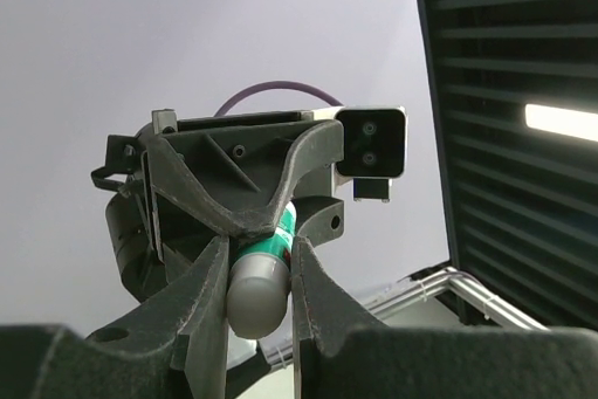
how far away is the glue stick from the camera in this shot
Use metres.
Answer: Approximately 0.127 metres.
